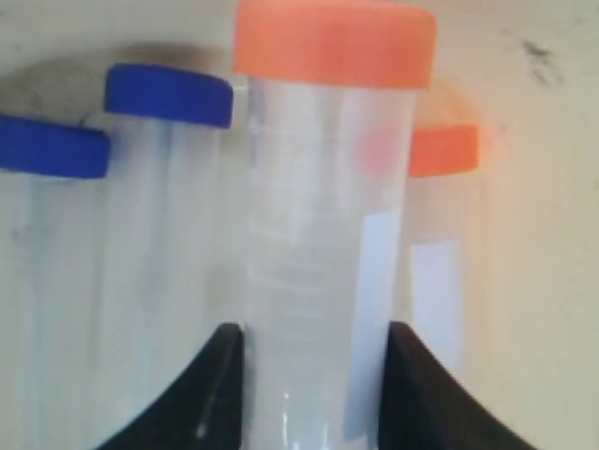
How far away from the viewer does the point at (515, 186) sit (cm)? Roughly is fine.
16
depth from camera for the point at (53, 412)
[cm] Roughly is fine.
18
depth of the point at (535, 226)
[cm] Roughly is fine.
15
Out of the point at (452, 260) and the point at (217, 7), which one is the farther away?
point at (452, 260)
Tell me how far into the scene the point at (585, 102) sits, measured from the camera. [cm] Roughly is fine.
12
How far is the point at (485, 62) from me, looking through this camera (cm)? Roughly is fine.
14
